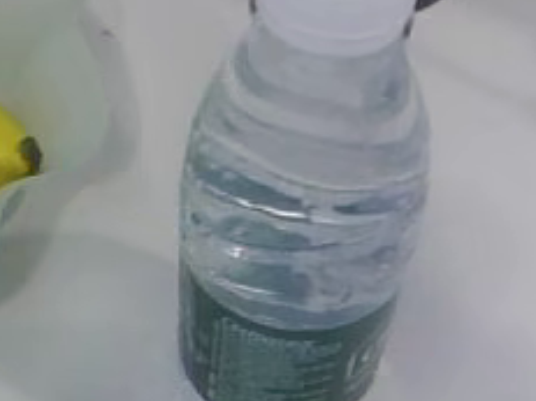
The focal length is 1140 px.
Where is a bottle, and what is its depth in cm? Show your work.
Position in the image: (307, 147)
Endpoints: (186, 152), (422, 200)
Apparent span = sqrt((422 - 186)^2 + (200 - 152)^2) = 241 px
Physical span ≈ 5.5 cm
Distance from the camera = focal length * physical span / apparent span = 1140 * 5.5 / 241 = 26.0 cm
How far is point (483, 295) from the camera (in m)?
0.380
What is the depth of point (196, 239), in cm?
26.8
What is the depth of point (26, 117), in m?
0.369
